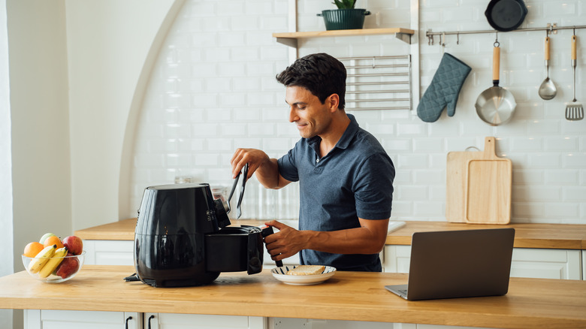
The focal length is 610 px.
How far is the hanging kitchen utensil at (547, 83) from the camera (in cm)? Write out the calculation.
Endpoints: (549, 37), (541, 99)
Physical size ≈ 36.7 cm
Size in the image = √((549 - 541)² + (99 - 37)²) = 63 px
Depth = focal length × physical size / size in the image = 610 × 36.7 / 63 = 355.3 cm
